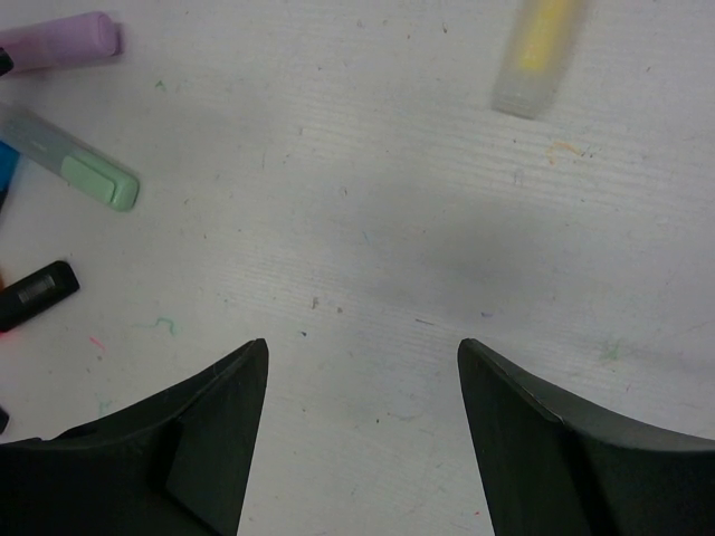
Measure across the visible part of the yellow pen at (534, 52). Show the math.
True span ≈ 2.6 cm
Edges: (509, 44), (562, 62)
Span in pixels = √((562 - 509)² + (62 - 44)²) = 56 px
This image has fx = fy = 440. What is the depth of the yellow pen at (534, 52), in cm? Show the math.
Distance from the camera = focal length × true span / span in pixels = 440 × 2.6 / 56 = 20.4 cm
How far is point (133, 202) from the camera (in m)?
0.272
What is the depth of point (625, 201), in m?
0.202
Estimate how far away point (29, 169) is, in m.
0.294
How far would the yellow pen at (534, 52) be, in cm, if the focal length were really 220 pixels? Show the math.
Distance from the camera = focal length × true span / span in pixels = 220 × 2.6 / 56 = 10.2 cm
